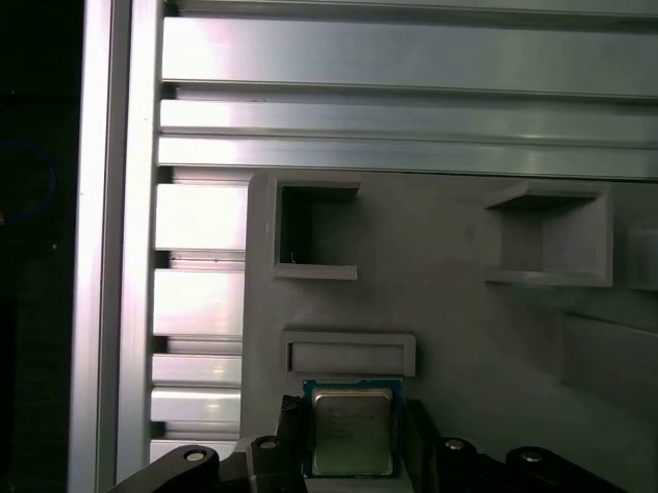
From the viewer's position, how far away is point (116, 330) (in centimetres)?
19.3

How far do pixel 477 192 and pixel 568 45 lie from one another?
8.8 cm

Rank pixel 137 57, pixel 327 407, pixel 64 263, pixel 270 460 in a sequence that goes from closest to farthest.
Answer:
pixel 270 460 < pixel 327 407 < pixel 137 57 < pixel 64 263

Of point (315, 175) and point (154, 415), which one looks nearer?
point (315, 175)

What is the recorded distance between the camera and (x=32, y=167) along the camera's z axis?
1.042 meters

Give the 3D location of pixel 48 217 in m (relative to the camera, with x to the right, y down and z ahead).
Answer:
(-0.713, -0.073, 1.038)

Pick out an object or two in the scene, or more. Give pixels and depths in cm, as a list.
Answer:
- cpu [352,427]: 14.6 cm

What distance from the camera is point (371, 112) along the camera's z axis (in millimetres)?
196

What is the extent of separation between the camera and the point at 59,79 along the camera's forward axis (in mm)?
1046

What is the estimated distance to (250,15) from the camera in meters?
0.198

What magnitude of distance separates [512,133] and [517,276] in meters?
0.078

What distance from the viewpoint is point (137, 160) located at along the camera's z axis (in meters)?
0.193

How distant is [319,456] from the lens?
146 millimetres

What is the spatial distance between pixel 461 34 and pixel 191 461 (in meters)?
0.207

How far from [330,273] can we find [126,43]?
0.153 meters

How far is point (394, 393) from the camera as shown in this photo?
15.1 centimetres

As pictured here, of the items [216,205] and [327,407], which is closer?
[327,407]

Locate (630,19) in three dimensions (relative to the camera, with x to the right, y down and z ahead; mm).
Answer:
(146, -110, 199)
